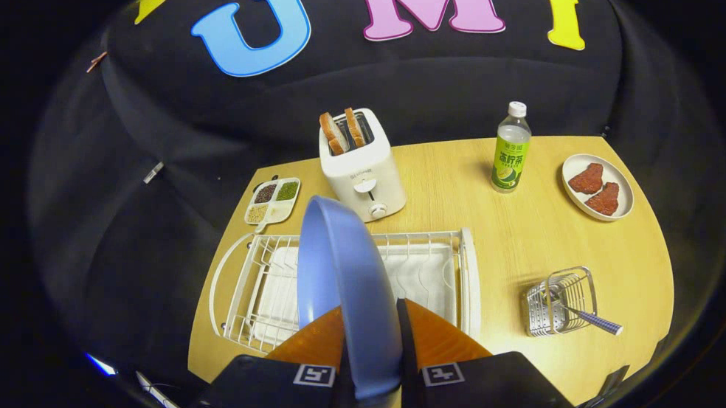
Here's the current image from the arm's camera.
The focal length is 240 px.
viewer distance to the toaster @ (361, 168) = 368 mm.
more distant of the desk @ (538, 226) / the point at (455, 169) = The point at (455, 169).
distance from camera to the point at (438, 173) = 519 mm.
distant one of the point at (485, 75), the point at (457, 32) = The point at (485, 75).
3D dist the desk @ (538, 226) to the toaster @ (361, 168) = 342 mm.
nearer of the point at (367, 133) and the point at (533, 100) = The point at (367, 133).
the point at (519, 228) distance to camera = 373 mm.
